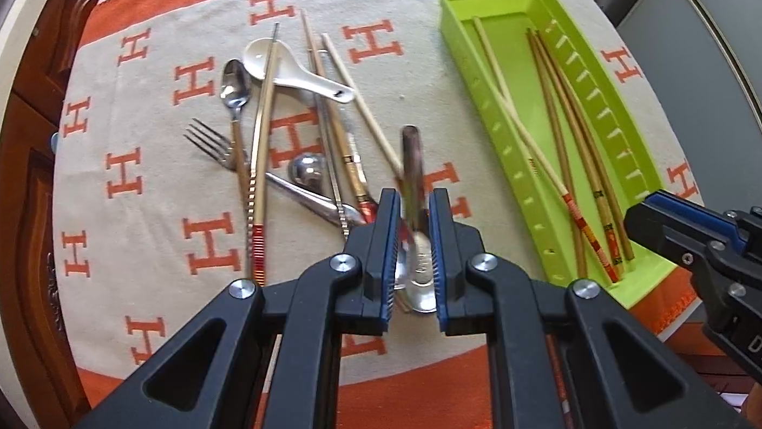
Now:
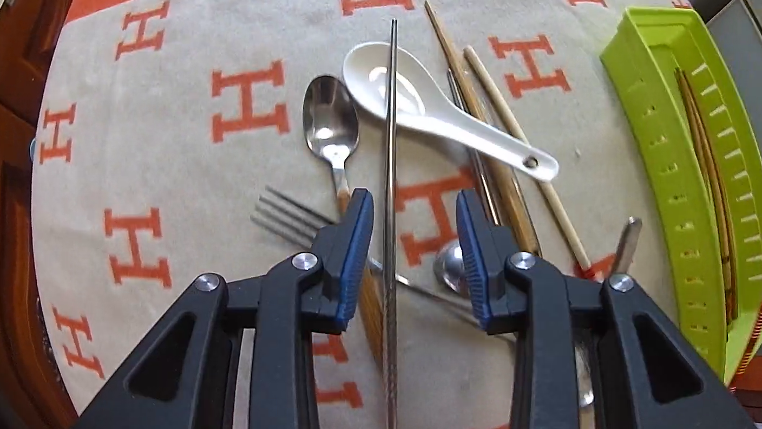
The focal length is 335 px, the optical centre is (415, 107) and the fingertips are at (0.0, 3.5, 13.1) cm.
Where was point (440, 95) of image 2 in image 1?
[297, 64]
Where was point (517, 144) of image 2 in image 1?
[337, 86]
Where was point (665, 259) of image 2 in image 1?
[503, 183]
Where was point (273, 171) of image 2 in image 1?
[204, 117]
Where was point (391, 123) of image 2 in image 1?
[266, 83]
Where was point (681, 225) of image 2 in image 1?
[505, 150]
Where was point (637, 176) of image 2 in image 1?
[465, 114]
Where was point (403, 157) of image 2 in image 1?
[277, 104]
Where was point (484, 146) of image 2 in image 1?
[318, 90]
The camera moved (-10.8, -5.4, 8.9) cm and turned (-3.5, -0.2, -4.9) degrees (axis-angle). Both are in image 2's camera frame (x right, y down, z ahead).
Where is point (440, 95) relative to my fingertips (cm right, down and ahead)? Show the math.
Same point in image 1: (297, 64)
Lens distortion: small
With the camera's turn undone = (297, 64) rotated by (3.5, 0.2, 4.9) degrees = (302, 33)
Shift in x = 302 - 440 = -138 px
Pixels from centre = 302 - 415 = -113 px
Depth = (focal length · move right - pixels from centre · move ahead) / shift = (335 · (-10.8) - (-113) · 8.9) / (-138) = (-3618 - (-1005.7)) / (-138) = -2612.3 / (-138) = 18.9 cm
Right of the camera = (x - centre x) · depth / focal length = (440 - 415) · 18.9 / 335 = 1.4 cm
Down from the camera = (y - centre y) · depth / focal length = (95 - 107) · 18.9 / 335 = -0.7 cm
Offset = (right, down, depth) - fingertips = (1.4, -0.7, 18.9) - (0.0, 3.5, 13.1) = (1.4, -4.2, 5.8) cm
If I closed now, would that point be between the fingertips? no
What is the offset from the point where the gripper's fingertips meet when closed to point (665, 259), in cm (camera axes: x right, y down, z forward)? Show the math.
Same point in image 1: (503, 183)
Lens distortion: too large to triangulate
Depth ≈ 16.6 cm
Right of the camera ≈ 17.4 cm
Down from the camera ≈ 10.6 cm
Offset = (right, down, depth) - fingertips = (17.4, 10.6, 16.6) - (0.0, 3.5, 13.1) = (17.4, 7.1, 3.5) cm
If I closed now, would that point be between the fingertips? no
